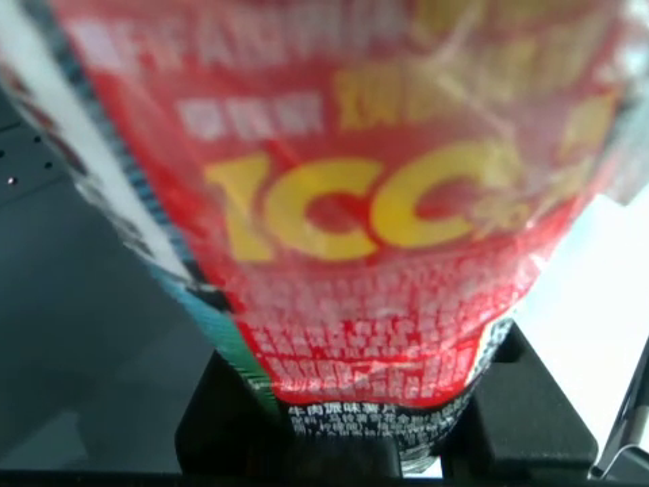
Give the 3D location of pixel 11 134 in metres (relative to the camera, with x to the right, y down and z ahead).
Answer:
(-0.206, -0.072, 0.290)

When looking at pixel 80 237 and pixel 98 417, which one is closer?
pixel 98 417

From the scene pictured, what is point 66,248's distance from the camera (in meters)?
0.303

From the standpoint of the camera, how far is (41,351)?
25.9cm

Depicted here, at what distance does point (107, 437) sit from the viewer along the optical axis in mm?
238

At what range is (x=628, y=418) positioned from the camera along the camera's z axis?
0.378 meters

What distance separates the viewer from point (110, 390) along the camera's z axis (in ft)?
0.832

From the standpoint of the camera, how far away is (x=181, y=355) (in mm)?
274

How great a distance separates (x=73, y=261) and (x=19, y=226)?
0.049 m

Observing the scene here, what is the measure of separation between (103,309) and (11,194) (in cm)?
11.6

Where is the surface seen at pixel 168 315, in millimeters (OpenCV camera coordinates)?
(-101, 47, 288)

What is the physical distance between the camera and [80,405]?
0.805 ft

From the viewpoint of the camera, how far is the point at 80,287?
288mm

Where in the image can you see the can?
(364, 202)

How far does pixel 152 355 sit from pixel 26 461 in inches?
3.13

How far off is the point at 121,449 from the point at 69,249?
14.2cm
